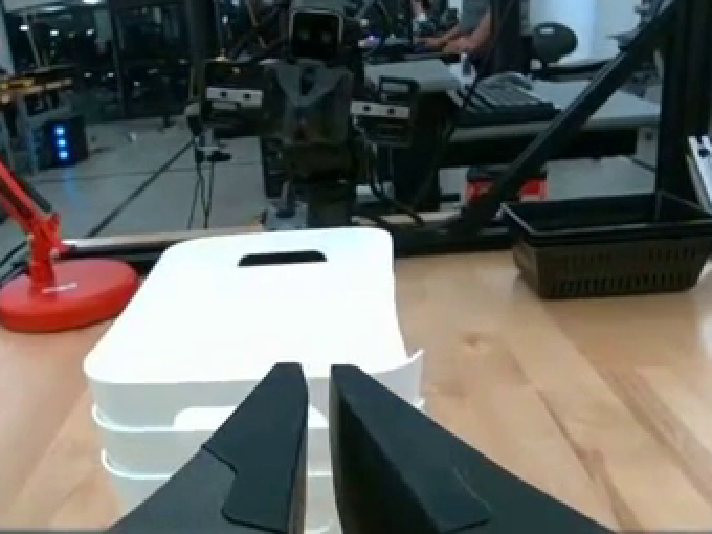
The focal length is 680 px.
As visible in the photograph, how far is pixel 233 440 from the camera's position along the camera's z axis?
7.6 cm

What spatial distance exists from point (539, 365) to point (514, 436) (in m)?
0.101

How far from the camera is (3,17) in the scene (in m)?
4.240

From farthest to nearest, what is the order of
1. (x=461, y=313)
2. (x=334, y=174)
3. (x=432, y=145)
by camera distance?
1. (x=432, y=145)
2. (x=334, y=174)
3. (x=461, y=313)

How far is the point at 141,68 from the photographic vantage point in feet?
14.588

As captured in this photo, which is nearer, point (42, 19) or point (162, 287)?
point (162, 287)

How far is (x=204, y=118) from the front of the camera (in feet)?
1.893

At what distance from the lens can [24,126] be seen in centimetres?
423.1

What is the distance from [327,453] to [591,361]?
0.324 metres

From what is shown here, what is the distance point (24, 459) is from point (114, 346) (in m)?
0.201

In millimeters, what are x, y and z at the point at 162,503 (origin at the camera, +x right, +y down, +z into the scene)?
(-18, 22, 61)

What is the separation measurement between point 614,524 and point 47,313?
49.8cm

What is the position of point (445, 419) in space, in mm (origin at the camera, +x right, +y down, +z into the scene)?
(55, 98, 446)

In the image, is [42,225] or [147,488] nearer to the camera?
[147,488]

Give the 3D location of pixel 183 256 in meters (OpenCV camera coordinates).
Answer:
(-0.103, -0.006, 0.392)

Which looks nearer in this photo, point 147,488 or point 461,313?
point 147,488

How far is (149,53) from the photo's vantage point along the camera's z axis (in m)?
4.425

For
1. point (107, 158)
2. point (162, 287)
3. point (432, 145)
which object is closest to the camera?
point (162, 287)

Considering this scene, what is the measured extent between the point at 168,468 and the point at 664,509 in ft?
0.830

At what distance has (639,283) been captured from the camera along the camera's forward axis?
62.4 centimetres

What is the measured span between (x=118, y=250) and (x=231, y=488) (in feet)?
2.600

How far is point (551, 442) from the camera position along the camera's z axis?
0.419 metres

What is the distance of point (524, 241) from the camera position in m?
0.648
